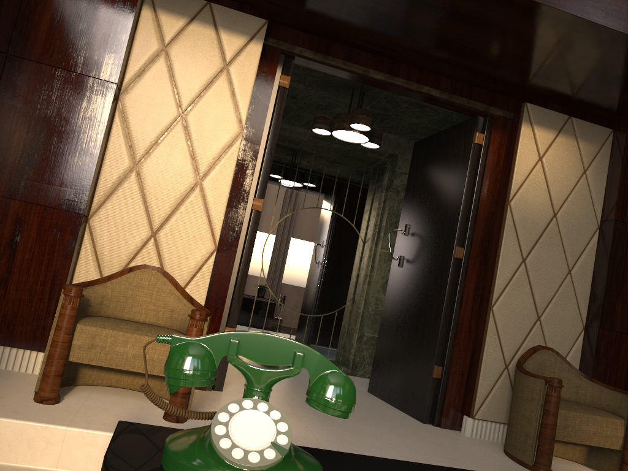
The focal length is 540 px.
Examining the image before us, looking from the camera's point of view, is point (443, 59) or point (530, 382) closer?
point (530, 382)

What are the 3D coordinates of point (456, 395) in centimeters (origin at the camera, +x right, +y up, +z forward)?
(79, -88, 299)

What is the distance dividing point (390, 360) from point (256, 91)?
73.5 inches

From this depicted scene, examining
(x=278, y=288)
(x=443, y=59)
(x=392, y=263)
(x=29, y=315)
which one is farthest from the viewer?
(x=278, y=288)

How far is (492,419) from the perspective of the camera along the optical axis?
114 inches

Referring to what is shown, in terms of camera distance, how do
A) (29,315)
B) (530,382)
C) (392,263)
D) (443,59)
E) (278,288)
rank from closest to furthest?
(29,315), (530,382), (443,59), (392,263), (278,288)

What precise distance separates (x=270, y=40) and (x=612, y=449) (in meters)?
2.67

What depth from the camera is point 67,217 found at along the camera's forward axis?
237 cm

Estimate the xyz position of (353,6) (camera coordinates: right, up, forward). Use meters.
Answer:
(0.19, 1.08, 2.56)

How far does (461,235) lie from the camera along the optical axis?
3.11m

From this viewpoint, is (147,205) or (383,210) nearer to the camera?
(147,205)

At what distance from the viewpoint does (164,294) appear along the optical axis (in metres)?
2.38

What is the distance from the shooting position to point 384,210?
460 cm

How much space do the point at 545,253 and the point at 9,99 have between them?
9.10 ft

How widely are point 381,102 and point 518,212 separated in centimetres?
140

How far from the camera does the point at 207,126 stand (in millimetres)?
2626

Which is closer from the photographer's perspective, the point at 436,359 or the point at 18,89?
the point at 18,89

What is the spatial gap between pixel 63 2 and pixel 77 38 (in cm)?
17

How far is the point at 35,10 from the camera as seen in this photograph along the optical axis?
7.83 feet

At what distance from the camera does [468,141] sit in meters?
3.20

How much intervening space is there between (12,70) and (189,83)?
75cm

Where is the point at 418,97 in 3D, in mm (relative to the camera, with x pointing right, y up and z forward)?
(595, 787, 3096)

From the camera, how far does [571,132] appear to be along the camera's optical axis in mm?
3118
